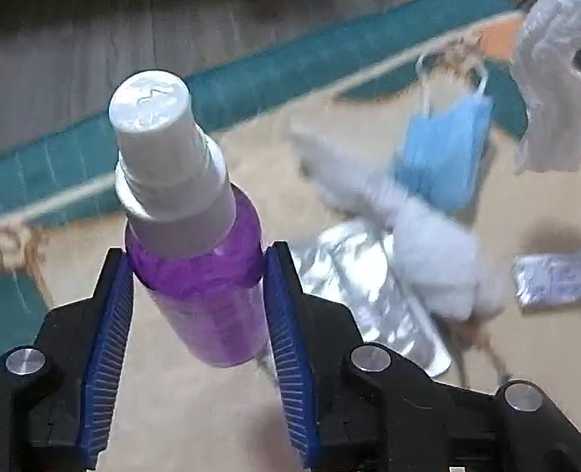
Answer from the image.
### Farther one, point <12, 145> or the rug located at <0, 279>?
point <12, 145>

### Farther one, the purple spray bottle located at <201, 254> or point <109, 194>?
point <109, 194>

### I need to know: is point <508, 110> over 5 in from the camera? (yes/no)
yes

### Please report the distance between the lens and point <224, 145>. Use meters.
0.303 m

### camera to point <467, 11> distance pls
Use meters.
0.359 m

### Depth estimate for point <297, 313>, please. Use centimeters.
9.6 cm

